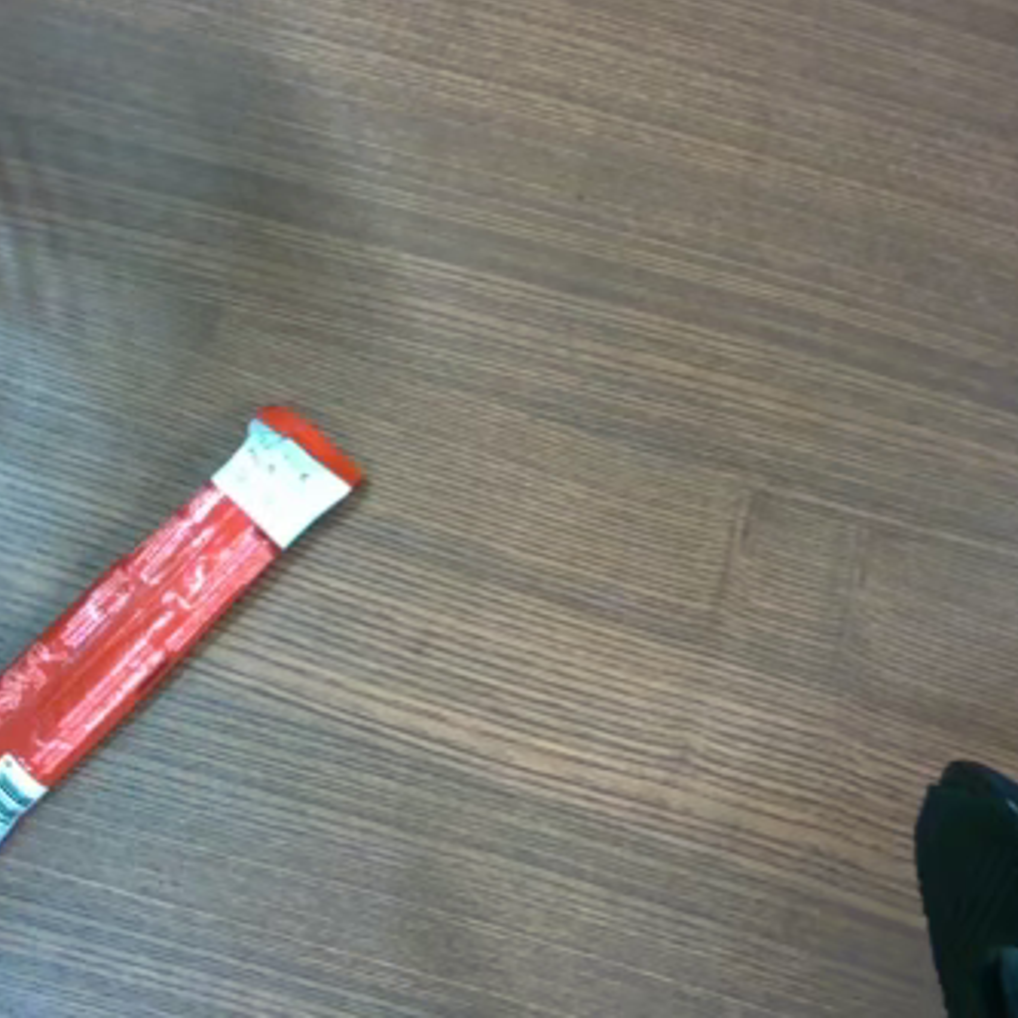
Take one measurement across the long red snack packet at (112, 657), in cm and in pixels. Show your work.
Physical size: about 3.0 cm
Opposite edges: (66, 612), (149, 693)
Size in pixels = sqrt((149 - 66)^2 + (693 - 612)^2) = 116 px
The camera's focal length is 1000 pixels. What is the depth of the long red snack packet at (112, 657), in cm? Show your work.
Distance = focal length * physical size / size in pixels = 1000 * 3.0 / 116 = 25.9 cm
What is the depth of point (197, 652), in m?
0.264
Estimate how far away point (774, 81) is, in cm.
33.1
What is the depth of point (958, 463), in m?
0.296
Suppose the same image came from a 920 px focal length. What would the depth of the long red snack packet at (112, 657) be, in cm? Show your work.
Distance = focal length * physical size / size in pixels = 920 * 3.0 / 116 = 23.8 cm
